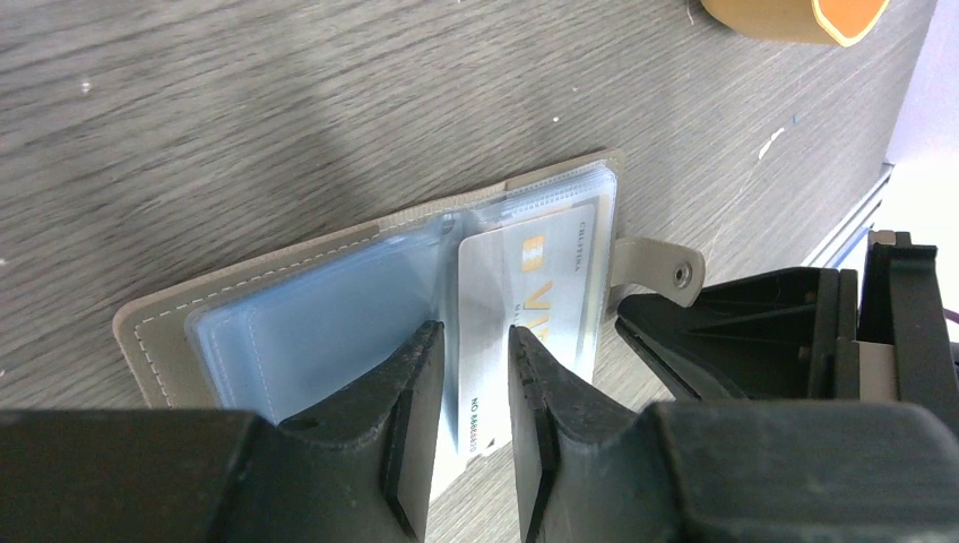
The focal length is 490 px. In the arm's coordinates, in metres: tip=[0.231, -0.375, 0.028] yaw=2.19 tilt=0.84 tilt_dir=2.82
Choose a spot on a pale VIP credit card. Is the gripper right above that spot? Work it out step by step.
Pale VIP credit card: at (544, 273)
Spot straight below the gripper: (462, 328)
Gap right in the picture ≈ 0.036 m
Gap up in the picture ≈ 0.009 m
Picture right, in the arm's axes = (cos(yaw), sin(yaw)) = (cos(2.19), sin(2.19)) = (-0.580, 0.814)
Picture up, in the arm's axes = (-sin(yaw), cos(yaw)) = (-0.814, -0.580)
Move = gap right * picture right + gap up * picture up = 0.036 * (-0.580, 0.814) + 0.009 * (-0.814, -0.580) = (-0.028, 0.024) m
New position = tip + move = (0.231, -0.375) + (-0.028, 0.024) = (0.203, -0.351) m
Length of the move = sqrt((-0.028)^2 + 0.024^2) = 0.037 m
Lined up (within 0.02 m)? 0.037 >= 0.02, so no
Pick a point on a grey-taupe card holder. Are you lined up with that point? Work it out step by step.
Grey-taupe card holder: at (158, 328)
Spot straight below the gripper: (462, 328)
Gap right in the picture ≈ -0.076 m
Gap up in the picture ≈ 0.026 m
Picture right, in the arm's axes = (cos(yaw), sin(yaw)) = (cos(2.19), sin(2.19)) = (-0.580, 0.814)
Picture up, in the arm's axes = (-sin(yaw), cos(yaw)) = (-0.814, -0.580)
Move = gap right * picture right + gap up * picture up = -0.076 * (-0.580, 0.814) + 0.026 * (-0.814, -0.580) = (0.023, -0.077) m
New position = tip + move = (0.231, -0.375) + (0.023, -0.077) = (0.254, -0.452) m
Length of the move = sqrt(0.023^2 + (-0.077)^2) = 0.080 m
Lined up (within 0.02 m)? 0.080 >= 0.02, so no
